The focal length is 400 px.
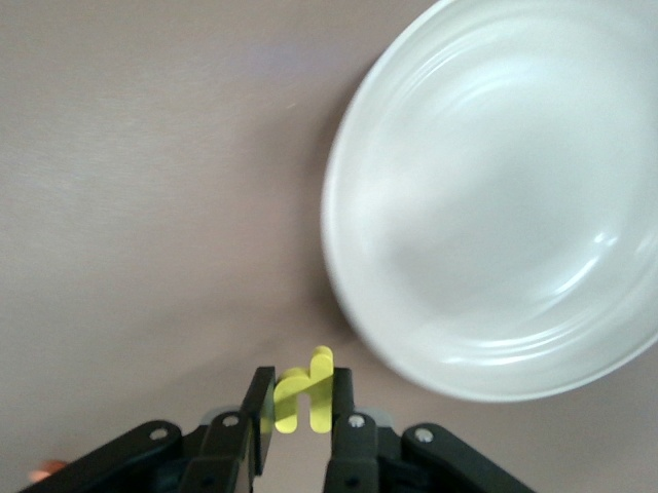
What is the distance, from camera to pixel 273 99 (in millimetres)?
178

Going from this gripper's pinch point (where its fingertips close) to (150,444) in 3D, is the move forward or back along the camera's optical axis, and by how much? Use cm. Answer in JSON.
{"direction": "back", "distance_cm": 5.9}

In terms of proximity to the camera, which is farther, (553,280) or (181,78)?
(553,280)

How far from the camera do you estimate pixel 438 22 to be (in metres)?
0.157

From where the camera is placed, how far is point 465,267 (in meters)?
0.204

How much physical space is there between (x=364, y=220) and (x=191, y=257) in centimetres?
8.6

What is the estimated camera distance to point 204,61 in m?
0.171

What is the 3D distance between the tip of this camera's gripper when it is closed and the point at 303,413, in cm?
4.1

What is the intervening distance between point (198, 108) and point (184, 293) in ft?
0.294

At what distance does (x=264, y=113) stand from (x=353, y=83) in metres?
0.042

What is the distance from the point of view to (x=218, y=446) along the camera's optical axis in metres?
0.107

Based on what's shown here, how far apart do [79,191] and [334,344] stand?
0.146m

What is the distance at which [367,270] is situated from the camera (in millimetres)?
190

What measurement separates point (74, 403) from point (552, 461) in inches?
11.39

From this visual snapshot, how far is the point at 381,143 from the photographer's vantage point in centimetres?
17.8

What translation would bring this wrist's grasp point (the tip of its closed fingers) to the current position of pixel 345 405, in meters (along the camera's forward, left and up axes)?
(-0.035, -0.015, 0.009)

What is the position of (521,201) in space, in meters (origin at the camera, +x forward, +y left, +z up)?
(0.197, -0.095, 0.023)

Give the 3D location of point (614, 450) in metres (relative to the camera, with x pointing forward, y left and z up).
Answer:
(0.256, -0.184, -0.132)

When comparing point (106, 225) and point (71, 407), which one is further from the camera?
point (71, 407)

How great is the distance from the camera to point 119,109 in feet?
0.570

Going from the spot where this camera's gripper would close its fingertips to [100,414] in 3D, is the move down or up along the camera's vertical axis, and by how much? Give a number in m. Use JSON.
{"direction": "down", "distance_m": 0.031}

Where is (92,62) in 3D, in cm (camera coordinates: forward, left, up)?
(16.8, 10.2, 7.9)

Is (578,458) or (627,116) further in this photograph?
(578,458)

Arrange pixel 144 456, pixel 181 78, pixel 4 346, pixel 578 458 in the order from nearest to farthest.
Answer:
pixel 144 456 → pixel 181 78 → pixel 4 346 → pixel 578 458

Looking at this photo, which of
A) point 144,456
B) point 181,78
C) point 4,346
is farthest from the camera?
point 4,346

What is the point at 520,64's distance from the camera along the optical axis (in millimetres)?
178

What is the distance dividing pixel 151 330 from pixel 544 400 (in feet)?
0.756
